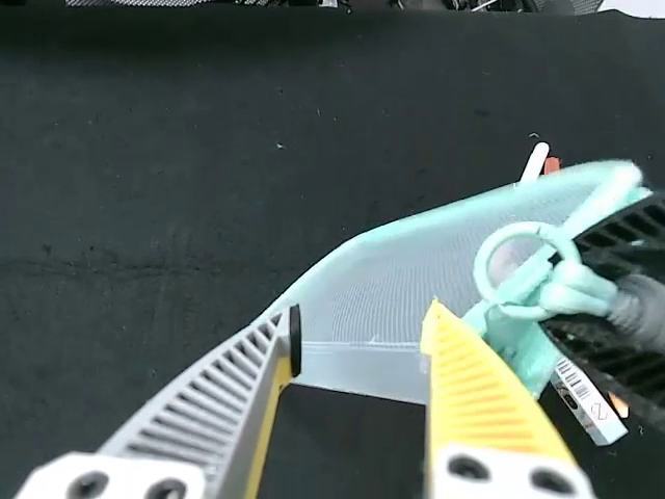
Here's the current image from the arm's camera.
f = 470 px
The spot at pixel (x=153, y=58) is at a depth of 42.3 centimetres.
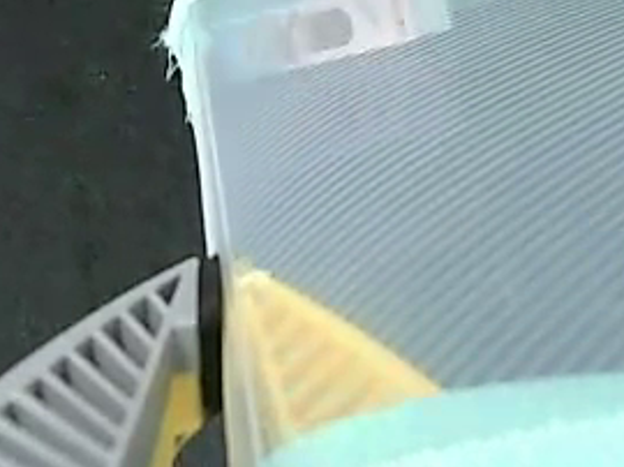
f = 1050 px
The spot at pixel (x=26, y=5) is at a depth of 26.0 centimetres.
